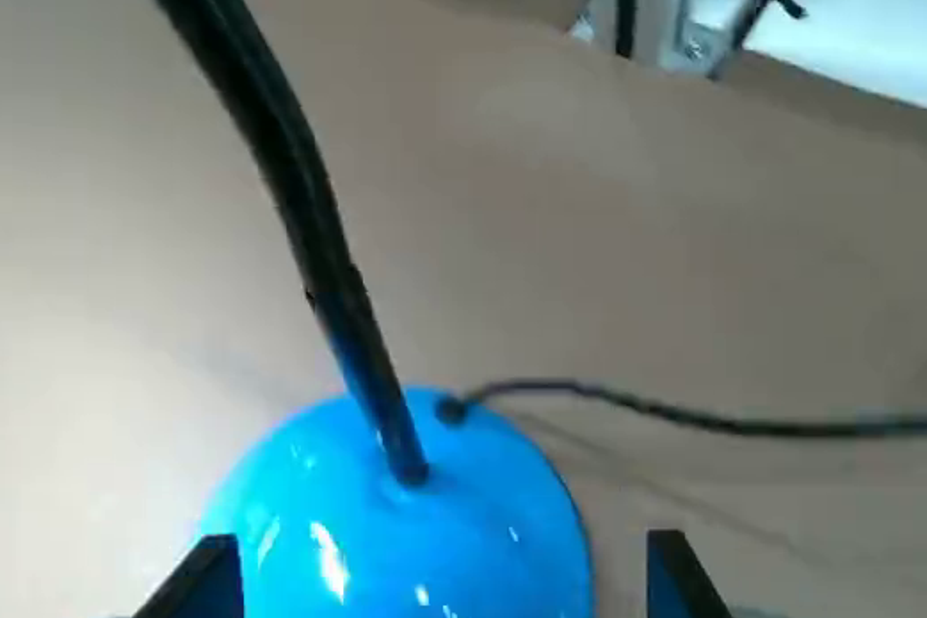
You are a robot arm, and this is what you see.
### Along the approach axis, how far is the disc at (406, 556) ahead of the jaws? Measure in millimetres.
That'd be 61 millimetres.

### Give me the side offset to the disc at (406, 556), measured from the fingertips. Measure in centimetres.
1.8 centimetres to the left.

